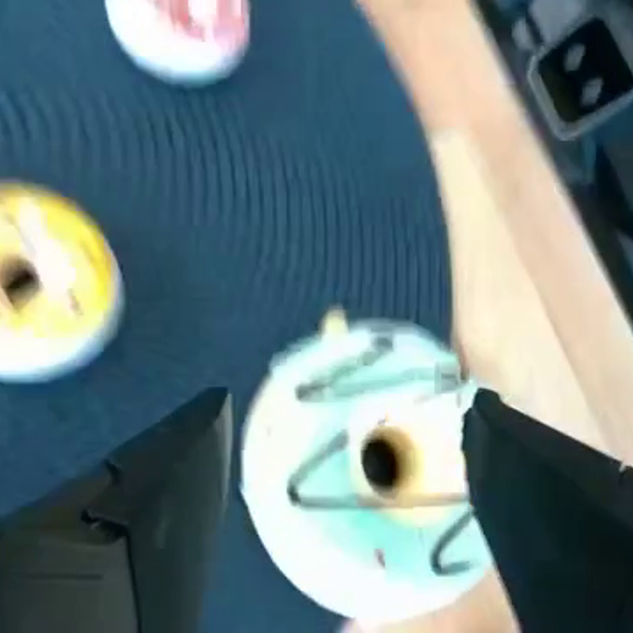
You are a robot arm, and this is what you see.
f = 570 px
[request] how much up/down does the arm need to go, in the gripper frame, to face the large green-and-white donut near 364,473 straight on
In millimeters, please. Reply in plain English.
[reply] Go 45 mm down.
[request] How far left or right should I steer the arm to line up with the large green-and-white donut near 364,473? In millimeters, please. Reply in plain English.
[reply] Roughly 8 mm to the right.
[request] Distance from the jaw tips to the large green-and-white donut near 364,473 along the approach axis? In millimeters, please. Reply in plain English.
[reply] Approx. 48 mm.
